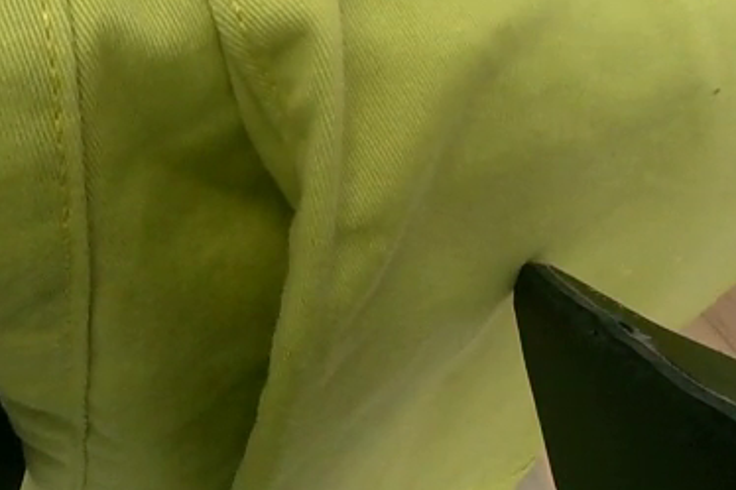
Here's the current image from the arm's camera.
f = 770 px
Should the TCP slide left or right to align with the trousers at (465, 93)?
Answer:
Right.
